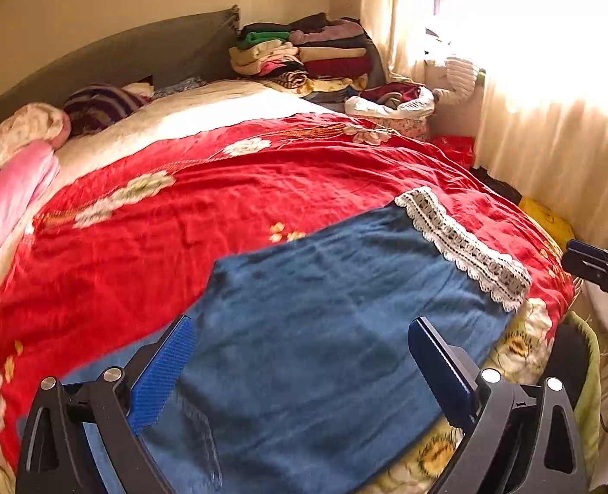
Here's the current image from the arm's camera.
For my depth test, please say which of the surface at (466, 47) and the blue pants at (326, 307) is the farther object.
surface at (466, 47)

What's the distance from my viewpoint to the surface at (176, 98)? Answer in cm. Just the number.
117.6

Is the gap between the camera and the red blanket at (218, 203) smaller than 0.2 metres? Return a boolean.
False

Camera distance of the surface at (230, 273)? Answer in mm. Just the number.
244

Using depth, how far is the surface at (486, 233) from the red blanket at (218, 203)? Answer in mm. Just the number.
383

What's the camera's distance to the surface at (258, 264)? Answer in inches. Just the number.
10.2

